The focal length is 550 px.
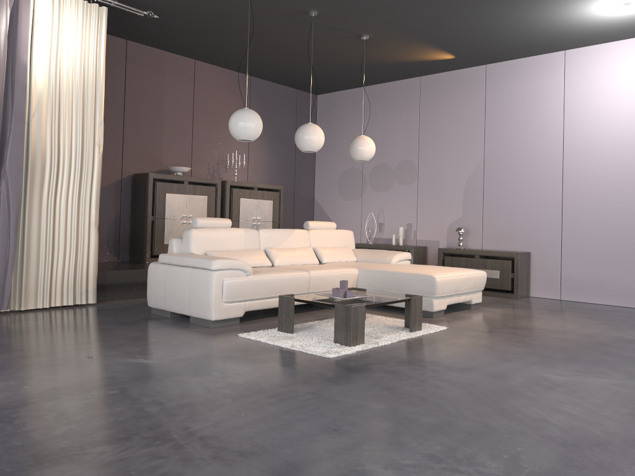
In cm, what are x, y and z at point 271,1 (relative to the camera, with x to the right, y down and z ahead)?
(-45, -206, 540)

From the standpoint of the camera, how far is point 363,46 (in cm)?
669

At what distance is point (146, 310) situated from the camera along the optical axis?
4.95 m

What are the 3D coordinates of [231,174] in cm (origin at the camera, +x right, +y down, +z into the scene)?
(-124, -52, 791)

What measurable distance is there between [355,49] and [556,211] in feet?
10.3

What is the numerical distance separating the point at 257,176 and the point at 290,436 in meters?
6.36

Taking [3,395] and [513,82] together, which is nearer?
[3,395]

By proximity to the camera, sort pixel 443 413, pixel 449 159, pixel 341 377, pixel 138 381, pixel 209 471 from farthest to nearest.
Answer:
pixel 449 159, pixel 341 377, pixel 138 381, pixel 443 413, pixel 209 471

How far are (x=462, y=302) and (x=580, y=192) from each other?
2.14 metres

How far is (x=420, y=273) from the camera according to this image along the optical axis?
5.07 metres

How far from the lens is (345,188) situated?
880 cm

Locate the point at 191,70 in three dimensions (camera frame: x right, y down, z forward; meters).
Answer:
(-1.69, -1.89, 7.39)

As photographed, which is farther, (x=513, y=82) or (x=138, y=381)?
(x=513, y=82)

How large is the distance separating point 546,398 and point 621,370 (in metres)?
0.91

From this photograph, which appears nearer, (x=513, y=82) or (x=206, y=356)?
(x=206, y=356)

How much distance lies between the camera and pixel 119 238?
21.8 ft

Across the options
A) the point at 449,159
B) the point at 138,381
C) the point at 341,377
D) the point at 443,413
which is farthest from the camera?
the point at 449,159

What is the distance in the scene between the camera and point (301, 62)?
24.3 feet

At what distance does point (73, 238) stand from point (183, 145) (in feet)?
8.42

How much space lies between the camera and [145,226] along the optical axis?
6491 mm

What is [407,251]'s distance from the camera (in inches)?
310

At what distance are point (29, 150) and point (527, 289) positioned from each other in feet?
18.4

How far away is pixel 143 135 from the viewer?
6.86m
